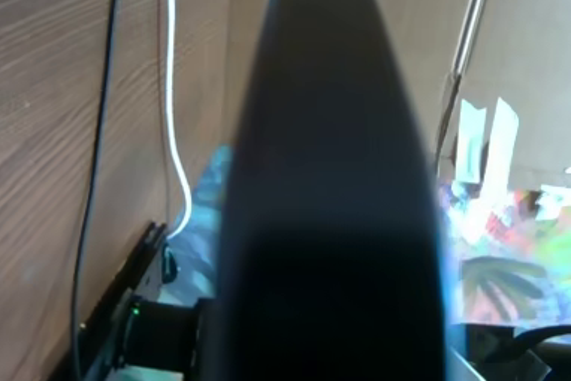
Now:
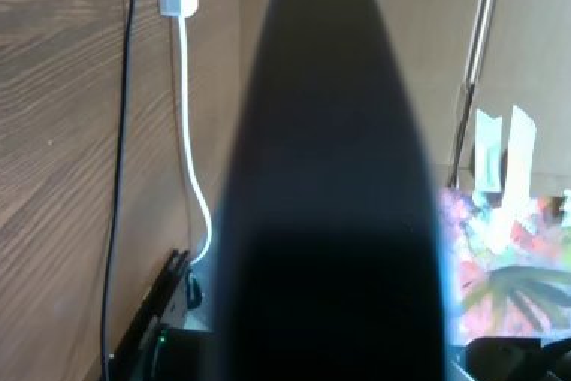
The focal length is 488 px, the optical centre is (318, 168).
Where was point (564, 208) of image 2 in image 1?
[539, 202]
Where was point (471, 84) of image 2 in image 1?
[458, 74]
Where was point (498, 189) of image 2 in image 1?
[477, 180]
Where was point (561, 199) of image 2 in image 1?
[537, 193]
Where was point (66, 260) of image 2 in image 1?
[40, 227]
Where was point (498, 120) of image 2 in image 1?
[482, 111]
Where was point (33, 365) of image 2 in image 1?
[2, 332]
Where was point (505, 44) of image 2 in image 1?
[495, 36]
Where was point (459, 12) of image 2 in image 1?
[451, 1]
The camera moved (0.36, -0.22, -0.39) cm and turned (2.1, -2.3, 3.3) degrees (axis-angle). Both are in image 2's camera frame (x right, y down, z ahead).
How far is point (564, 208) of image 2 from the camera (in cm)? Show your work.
Match in image 1: (539, 202)
Lens distortion: small
Without the rotation = (539, 202) rotated by (-2.1, 2.3, -3.3) degrees = (566, 207)
Parallax in x = 566 - 564 = 2 px, too small to triangulate
Depth by eye: about 102.9 cm
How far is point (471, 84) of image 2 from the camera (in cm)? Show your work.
Match in image 1: (458, 74)
Lens distortion: small
Without the rotation = (458, 74) rotated by (-2.1, 2.3, -3.3) degrees = (473, 83)
Parallax in x = 473 - 471 = 2 px, too small to triangulate
Depth by eye: about 91.9 cm
